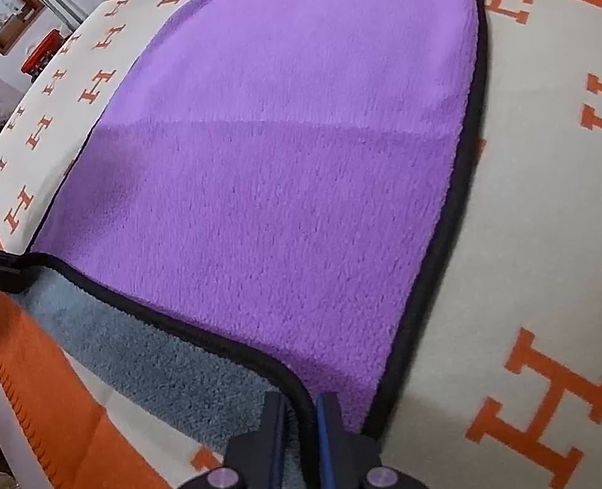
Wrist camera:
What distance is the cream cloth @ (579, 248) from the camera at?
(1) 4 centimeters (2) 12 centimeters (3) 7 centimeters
2
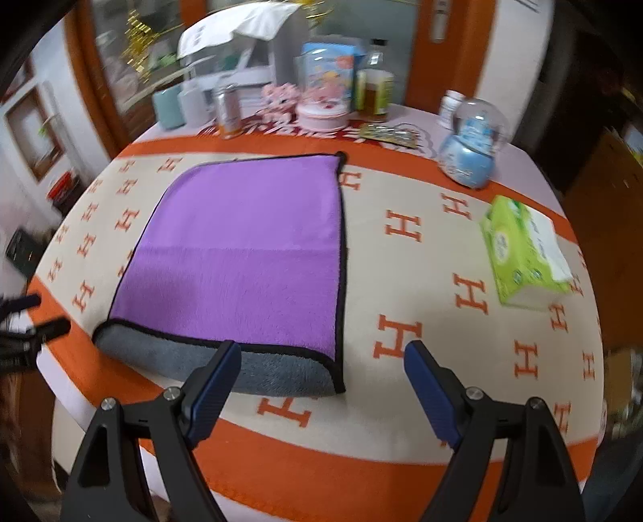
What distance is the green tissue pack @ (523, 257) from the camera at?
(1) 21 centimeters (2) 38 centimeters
1
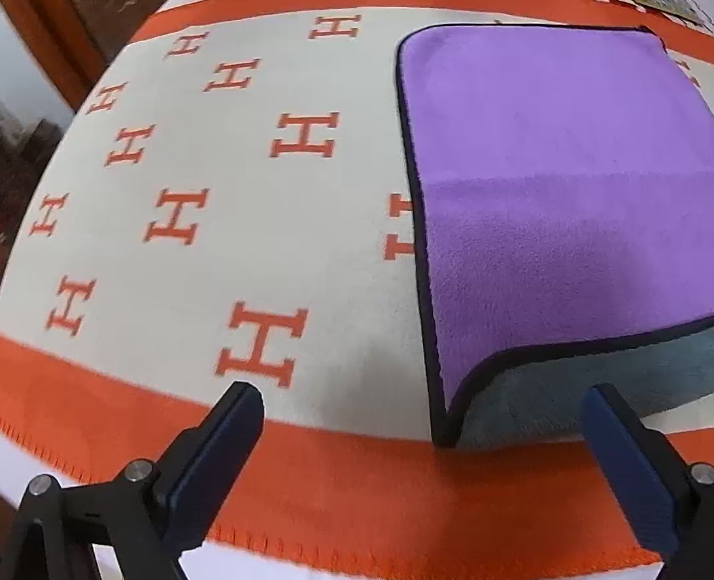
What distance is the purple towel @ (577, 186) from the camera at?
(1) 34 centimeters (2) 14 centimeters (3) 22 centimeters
3
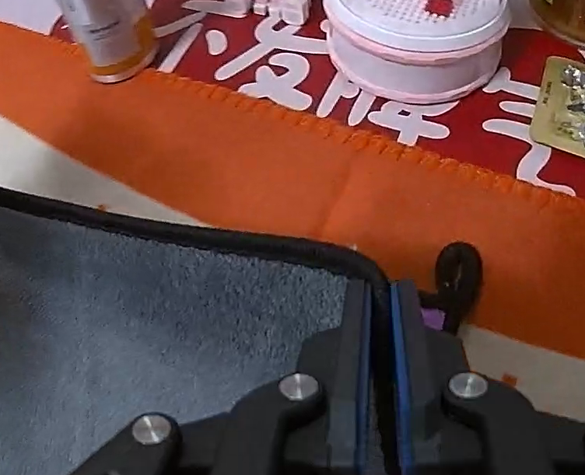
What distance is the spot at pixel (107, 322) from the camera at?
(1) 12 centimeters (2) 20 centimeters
2
